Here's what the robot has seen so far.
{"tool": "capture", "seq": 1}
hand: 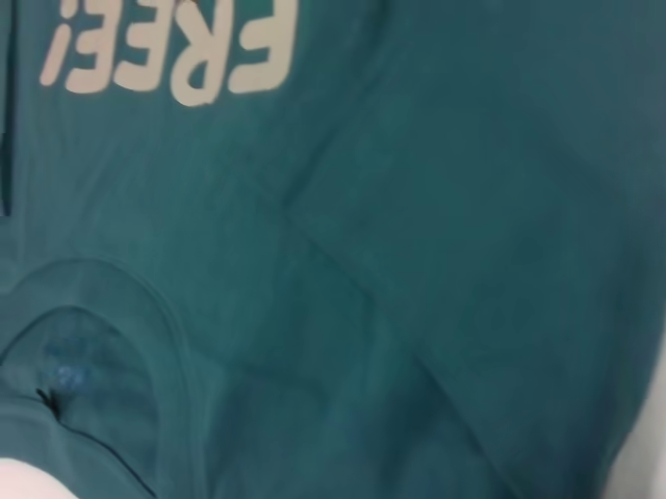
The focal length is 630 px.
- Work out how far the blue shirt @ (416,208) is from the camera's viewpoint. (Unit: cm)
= 22.3
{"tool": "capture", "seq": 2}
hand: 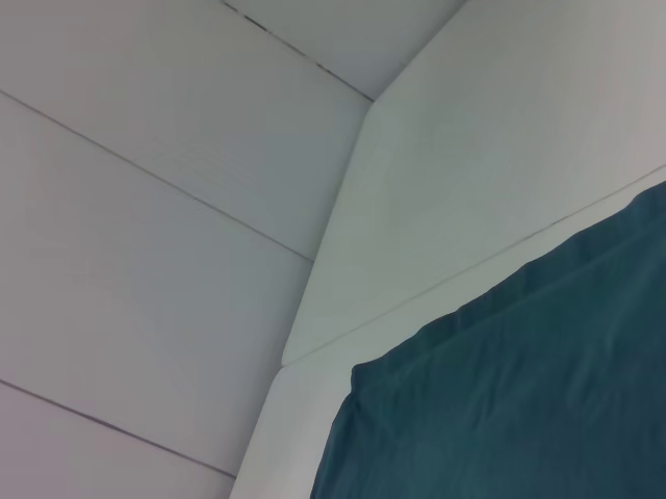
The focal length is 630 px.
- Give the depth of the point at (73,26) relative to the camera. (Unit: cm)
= 101.8
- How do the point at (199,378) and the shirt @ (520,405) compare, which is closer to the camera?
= shirt @ (520,405)
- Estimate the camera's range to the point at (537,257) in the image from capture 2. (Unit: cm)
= 51.4
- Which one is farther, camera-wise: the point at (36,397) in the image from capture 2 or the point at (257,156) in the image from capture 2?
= point at (257,156) in the image from capture 2
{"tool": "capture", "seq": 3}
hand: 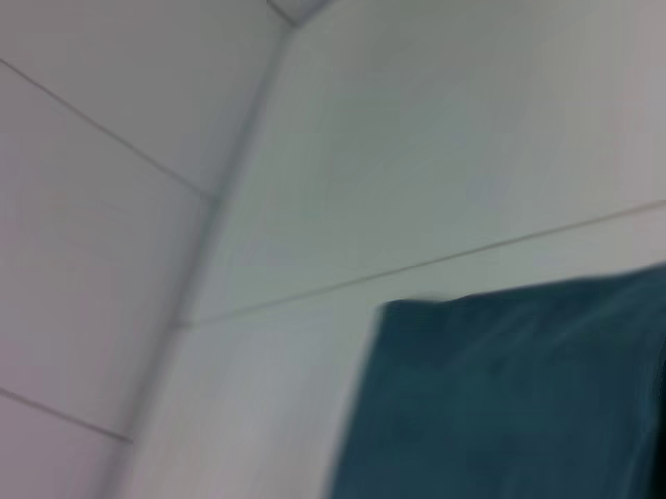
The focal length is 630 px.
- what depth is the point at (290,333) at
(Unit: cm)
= 63.3
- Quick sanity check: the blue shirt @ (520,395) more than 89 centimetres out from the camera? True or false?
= false
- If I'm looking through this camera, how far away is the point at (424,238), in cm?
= 54.0
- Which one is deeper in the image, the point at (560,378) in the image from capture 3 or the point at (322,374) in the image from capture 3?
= point at (322,374) in the image from capture 3
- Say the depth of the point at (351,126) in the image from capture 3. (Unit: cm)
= 77.1
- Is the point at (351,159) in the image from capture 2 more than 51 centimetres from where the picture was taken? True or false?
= true
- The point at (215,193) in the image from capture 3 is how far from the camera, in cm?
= 101.5
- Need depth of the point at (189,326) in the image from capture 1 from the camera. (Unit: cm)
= 27.1
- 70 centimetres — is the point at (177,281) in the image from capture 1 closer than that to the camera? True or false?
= true
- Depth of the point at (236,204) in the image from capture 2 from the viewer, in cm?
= 108.6
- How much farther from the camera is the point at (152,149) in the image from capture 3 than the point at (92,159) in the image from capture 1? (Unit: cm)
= 63.0
